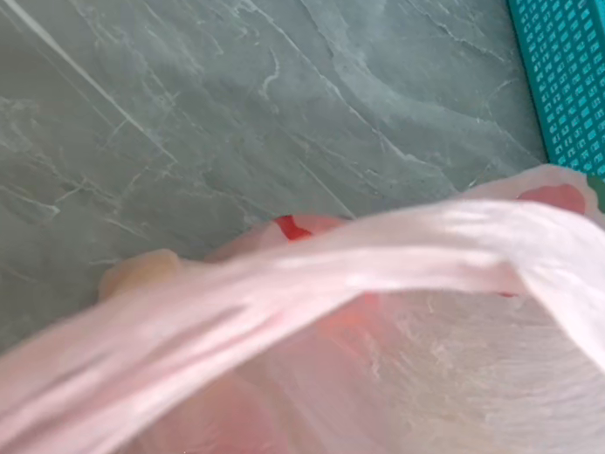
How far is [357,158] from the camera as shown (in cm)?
43.1

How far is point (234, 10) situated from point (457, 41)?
0.223 meters

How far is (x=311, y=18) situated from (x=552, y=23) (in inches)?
9.51

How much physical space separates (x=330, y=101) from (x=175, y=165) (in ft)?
0.432

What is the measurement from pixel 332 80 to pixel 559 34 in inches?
9.49

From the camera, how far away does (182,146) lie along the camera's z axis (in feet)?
1.202

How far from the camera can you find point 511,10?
0.611 m

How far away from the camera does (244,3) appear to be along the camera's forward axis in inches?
17.12

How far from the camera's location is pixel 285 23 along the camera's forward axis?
1.465 ft

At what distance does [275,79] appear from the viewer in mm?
421

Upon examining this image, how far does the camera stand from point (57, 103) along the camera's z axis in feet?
1.122

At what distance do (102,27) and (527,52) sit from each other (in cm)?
39.7

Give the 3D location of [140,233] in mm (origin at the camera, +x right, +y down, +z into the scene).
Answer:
(-81, 6, 332)

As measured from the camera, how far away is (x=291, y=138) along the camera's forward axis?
0.407 meters

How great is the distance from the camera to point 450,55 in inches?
21.04

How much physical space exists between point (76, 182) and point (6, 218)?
37 millimetres

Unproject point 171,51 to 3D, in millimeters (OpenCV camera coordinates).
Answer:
(-74, -96, 390)

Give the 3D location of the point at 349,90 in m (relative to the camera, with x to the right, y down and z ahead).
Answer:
(0.039, -0.093, 0.453)
